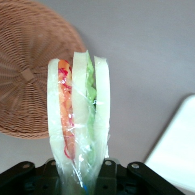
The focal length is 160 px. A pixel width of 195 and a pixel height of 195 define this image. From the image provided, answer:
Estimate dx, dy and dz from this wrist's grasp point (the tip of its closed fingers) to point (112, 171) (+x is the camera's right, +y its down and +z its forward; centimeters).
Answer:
(2.2, -0.5, -5.9)

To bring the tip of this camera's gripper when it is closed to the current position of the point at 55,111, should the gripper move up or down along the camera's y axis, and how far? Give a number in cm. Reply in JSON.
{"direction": "up", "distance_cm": 4.5}

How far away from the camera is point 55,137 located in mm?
106

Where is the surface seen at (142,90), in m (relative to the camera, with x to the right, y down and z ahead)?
(0.110, -0.017, 0.386)

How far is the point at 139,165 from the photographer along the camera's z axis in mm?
110

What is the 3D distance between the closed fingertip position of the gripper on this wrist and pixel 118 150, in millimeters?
302

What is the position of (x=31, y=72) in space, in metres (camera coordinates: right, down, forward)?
(-0.151, -0.058, 0.363)

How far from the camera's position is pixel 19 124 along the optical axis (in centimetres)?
38.3

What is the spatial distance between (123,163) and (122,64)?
0.284 metres

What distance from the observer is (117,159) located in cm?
45.0

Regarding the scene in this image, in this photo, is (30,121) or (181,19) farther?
(30,121)

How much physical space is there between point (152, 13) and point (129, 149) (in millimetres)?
341

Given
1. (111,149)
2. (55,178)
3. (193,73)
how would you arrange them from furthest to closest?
1. (111,149)
2. (193,73)
3. (55,178)

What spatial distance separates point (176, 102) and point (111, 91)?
6.60 inches

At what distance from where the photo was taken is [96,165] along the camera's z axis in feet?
0.347

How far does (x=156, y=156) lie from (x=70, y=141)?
403 millimetres

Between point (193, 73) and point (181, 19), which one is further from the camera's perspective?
point (193, 73)

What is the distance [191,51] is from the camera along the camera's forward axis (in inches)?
14.03

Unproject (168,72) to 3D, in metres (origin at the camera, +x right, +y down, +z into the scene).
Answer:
(0.168, -0.059, 0.372)

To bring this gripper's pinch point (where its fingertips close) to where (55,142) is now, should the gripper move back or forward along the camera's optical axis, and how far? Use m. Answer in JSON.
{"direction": "back", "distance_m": 0.057}

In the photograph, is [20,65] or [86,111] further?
[20,65]

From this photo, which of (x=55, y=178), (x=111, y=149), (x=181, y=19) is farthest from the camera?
(x=111, y=149)

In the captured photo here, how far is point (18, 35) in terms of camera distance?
0.340m

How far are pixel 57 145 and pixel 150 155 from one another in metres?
0.399

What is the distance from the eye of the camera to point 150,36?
1.143ft

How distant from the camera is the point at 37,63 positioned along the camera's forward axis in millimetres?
357

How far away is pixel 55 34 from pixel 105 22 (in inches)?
4.33
